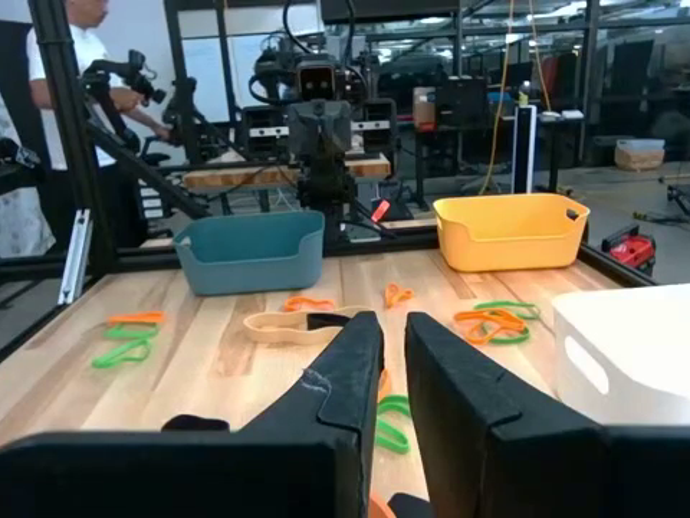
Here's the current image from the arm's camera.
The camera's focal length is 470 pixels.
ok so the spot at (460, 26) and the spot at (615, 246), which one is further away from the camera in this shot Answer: spot at (460, 26)
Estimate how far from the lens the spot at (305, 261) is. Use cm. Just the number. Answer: 62.2
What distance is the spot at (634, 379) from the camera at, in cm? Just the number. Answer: 26.6
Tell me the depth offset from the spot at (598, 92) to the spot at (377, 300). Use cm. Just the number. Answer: -372.4
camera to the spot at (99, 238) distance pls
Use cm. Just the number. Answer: 73.5
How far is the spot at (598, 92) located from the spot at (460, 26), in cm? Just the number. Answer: 160.1
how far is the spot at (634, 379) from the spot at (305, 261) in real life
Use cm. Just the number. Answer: 42.4
